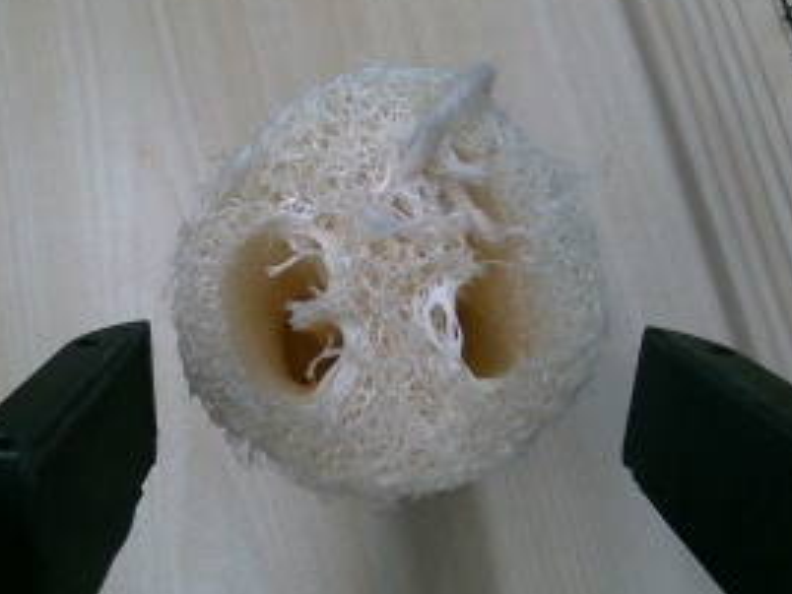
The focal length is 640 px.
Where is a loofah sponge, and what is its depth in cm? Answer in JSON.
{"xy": [388, 279], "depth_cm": 9.0}
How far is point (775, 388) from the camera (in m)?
0.076
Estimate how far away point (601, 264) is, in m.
0.165
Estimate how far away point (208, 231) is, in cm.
9.5
